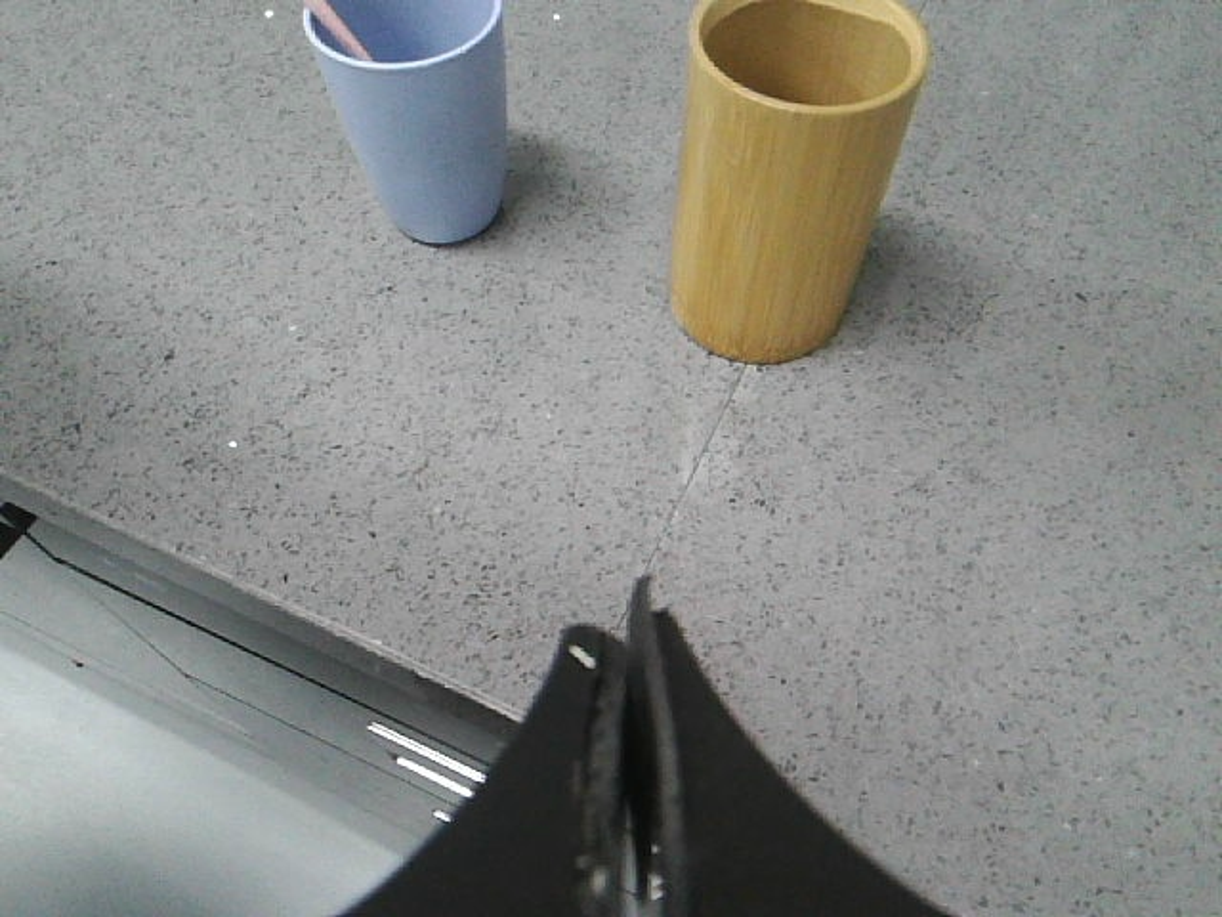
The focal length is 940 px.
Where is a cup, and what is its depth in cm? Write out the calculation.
Position in the image: (421, 132)
Edges: (342, 123), (506, 123)
Size in the image = 506 − 342 = 164 px
Physical size ≈ 6.9 cm
Distance from the camera = focal length × physical size / size in the image = 940 × 6.9 / 164 = 39.5 cm
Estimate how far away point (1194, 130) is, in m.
0.494
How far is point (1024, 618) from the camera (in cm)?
34.3
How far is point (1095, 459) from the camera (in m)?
0.381
